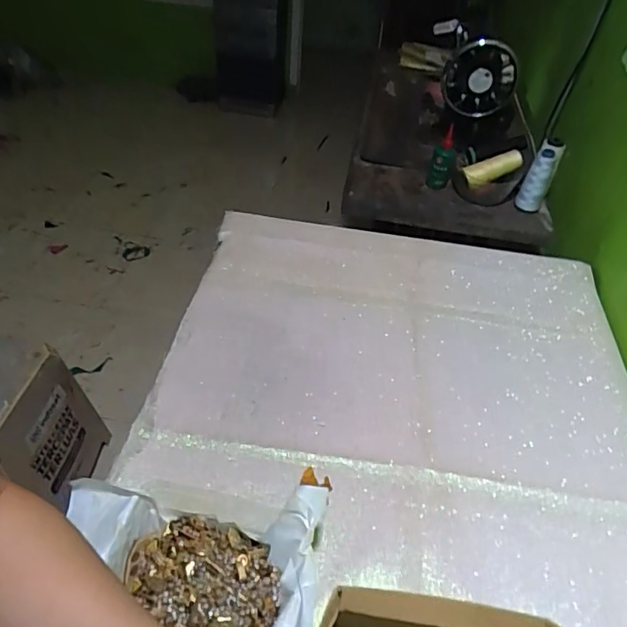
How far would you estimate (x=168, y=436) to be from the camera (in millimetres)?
575

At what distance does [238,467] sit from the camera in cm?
56.0

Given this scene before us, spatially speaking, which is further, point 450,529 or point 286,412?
point 286,412

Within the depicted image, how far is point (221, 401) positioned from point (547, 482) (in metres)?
0.381

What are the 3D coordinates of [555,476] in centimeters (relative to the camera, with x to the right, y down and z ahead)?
(26.9, 18.1, 56.3)

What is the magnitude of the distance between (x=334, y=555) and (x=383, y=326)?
0.323 m

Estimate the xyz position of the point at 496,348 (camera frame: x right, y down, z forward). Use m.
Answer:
(0.249, 0.048, 0.689)

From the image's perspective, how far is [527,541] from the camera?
51.9 centimetres

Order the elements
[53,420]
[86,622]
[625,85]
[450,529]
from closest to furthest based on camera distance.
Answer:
[86,622] → [450,529] → [625,85] → [53,420]

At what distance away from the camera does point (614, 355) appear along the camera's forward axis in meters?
0.693

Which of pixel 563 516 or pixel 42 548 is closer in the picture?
pixel 42 548

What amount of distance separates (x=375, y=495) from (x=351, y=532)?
0.150 ft

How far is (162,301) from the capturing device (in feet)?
5.529

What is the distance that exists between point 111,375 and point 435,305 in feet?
3.545

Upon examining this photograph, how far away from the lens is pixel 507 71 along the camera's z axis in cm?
91.2

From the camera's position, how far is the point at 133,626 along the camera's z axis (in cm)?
30.1

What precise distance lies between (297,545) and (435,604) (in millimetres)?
122

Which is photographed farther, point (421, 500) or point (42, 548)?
point (421, 500)

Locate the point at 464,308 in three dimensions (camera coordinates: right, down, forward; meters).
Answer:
(0.223, -0.007, 0.749)

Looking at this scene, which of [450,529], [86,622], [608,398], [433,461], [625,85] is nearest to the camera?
[86,622]

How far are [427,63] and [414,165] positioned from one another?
0.445 metres

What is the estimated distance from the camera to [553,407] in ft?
2.071

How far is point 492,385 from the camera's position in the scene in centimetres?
64.7
